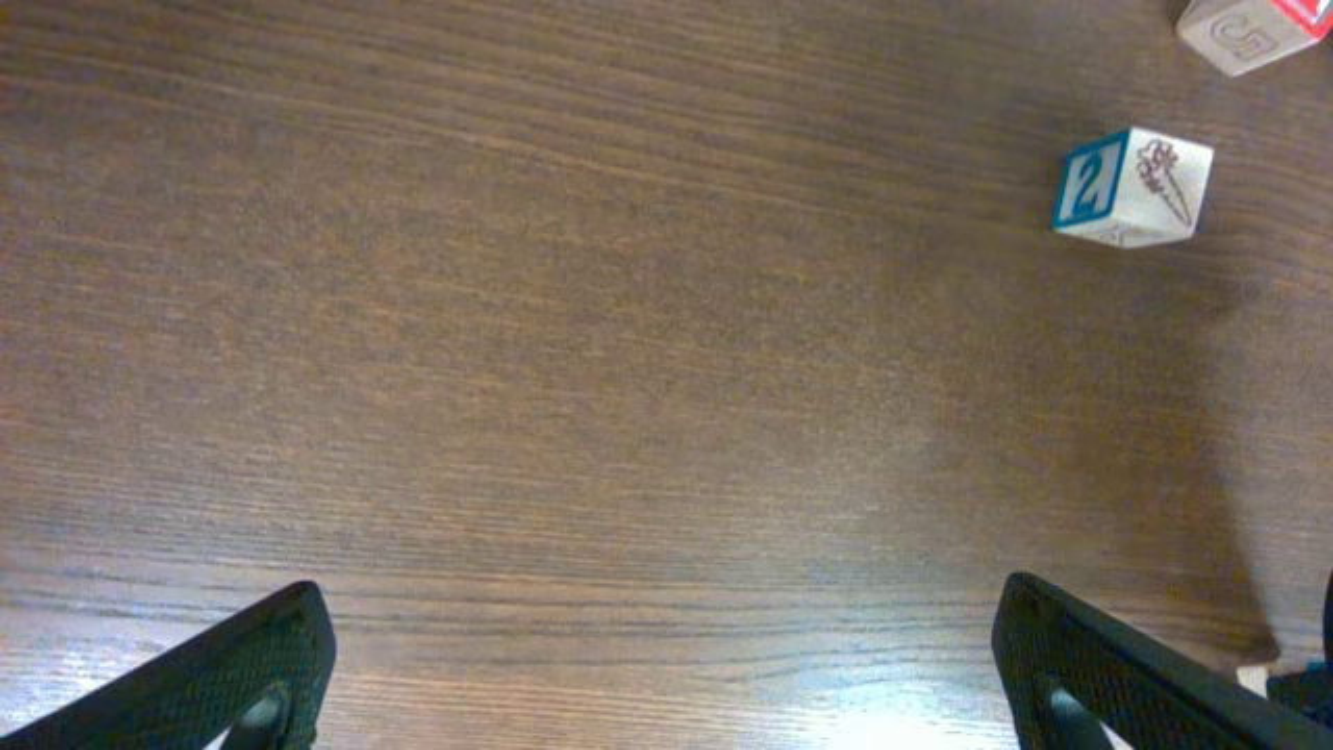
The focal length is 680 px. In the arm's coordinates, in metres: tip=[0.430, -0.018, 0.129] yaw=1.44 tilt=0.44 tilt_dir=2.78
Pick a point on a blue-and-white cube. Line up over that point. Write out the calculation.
Blue-and-white cube: at (1136, 176)
Where the gripper would land: (623, 464)
Error right in the picture ≈ 0.163 m
Error up in the picture ≈ 0.097 m
Picture right, in the arm's axes = (cos(yaw), sin(yaw)) = (cos(1.44), sin(1.44)) = (0.130, 0.991)
Picture up, in the arm's axes = (-sin(yaw), cos(yaw)) = (-0.991, 0.130)
Move = error right × picture right + error up × picture up = 0.163 × (0.130, 0.991) + 0.097 × (-0.991, 0.130) = (-0.075, 0.174) m
New position = tip + move = (0.430, -0.018) + (-0.075, 0.174) = (0.355, 0.156) m
Distance to move = √((-0.075)² + 0.174²) = 0.189 m
Lined up before the move (within 0.02 m)? 0.189 ≥ 0.02, so no
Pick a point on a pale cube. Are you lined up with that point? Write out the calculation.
Pale cube: at (1242, 32)
Where the gripper would land: (623, 464)
Error right in the picture ≈ 0.212 m
Error up in the picture ≈ 0.151 m
Picture right, in the arm's axes = (cos(yaw), sin(yaw)) = (cos(1.44), sin(1.44)) = (0.130, 0.991)
Picture up, in the arm's axes = (-sin(yaw), cos(yaw)) = (-0.991, 0.130)
Move = error right × picture right + error up × picture up = 0.212 × (0.130, 0.991) + 0.151 × (-0.991, 0.130) = (-0.122, 0.230) m
New position = tip + move = (0.430, -0.018) + (-0.122, 0.230) = (0.308, 0.212) m
Distance to move = √((-0.122)² + 0.230²) = 0.260 m
Lined up (within 0.02 m)? 0.260 ≥ 0.02, so no
